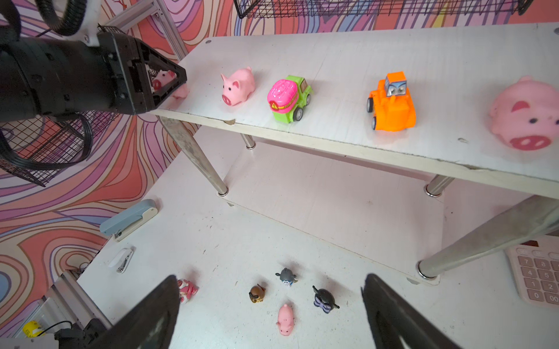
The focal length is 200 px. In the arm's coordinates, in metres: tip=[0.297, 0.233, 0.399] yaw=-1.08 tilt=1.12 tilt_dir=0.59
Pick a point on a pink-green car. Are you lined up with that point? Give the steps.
Pink-green car: pixel (288, 98)
Spot straight below the gripper: (307, 323)
Offset right in the picture ≈ 0.016 m (as if seen from straight overhead; perspective puts the point's pixel left of the landing spot)
Offset up in the picture ≈ 0.150 m
Picture right, in the arm's axes = (cos(yaw), sin(yaw)) = (cos(-1.08), sin(-1.08)) = (0.471, -0.882)
Picture up, in the arm's axes = (-sin(yaw), cos(yaw)) = (0.882, 0.471)
Move = offset right × picture right + offset up × picture up = 0.016 × (0.471, -0.882) + 0.150 × (0.882, 0.471) = (0.140, 0.057) m
Target = tip + move = (0.297, 0.233) + (0.140, 0.057) = (0.437, 0.290) m
Distance to move = √(0.140² + 0.057²) = 0.151 m
Lined up (within 0.02 m)? 0.151 ≥ 0.02, so no
